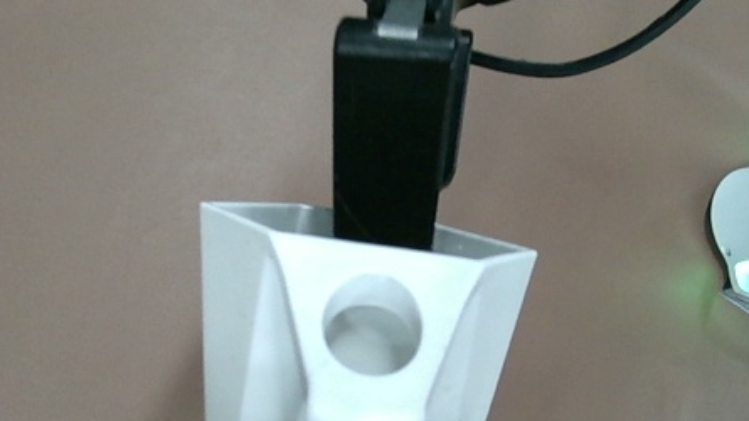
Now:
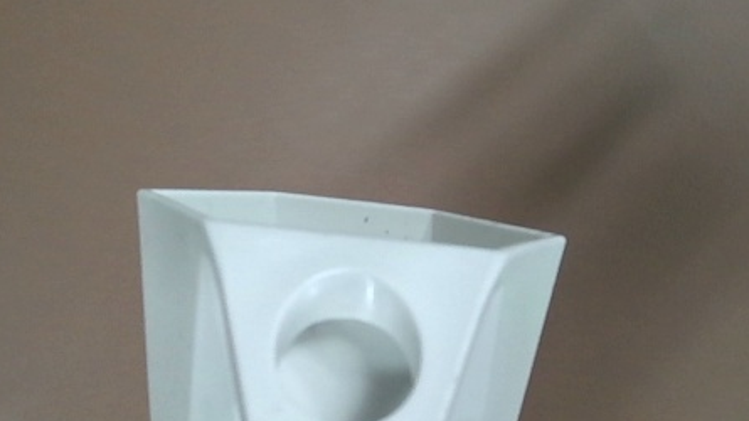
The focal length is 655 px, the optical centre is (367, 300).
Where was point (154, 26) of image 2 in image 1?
out of view
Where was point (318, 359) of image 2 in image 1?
moved
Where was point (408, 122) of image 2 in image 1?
[153, 200]
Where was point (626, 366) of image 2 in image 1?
hidden
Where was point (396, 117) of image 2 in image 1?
[140, 199]
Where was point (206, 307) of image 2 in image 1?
moved
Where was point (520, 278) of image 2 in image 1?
moved
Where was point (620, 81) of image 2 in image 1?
hidden
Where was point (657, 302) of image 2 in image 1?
hidden
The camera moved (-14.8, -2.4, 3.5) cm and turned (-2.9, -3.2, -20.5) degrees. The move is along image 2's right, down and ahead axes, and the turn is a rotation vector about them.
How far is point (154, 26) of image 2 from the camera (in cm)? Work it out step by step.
Same point in image 1: out of view, so can't triangulate
Depth by eye ~ 51.7 cm
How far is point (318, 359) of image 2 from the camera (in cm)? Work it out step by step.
Same point in image 1: it moved, so can't triangulate
Depth by eye ~ 10.8 cm
